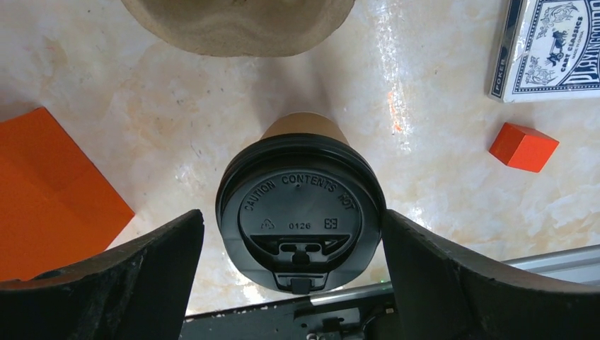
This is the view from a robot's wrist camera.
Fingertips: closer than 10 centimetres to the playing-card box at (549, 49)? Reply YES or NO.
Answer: NO
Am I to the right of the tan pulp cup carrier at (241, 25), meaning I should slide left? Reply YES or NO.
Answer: YES
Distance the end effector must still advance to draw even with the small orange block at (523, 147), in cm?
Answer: about 6.5 centimetres
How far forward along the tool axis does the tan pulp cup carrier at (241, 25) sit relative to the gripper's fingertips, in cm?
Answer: about 5.4 centimetres
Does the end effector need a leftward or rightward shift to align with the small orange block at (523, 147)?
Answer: right
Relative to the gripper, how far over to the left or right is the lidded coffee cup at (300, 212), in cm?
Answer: right 0.4 centimetres
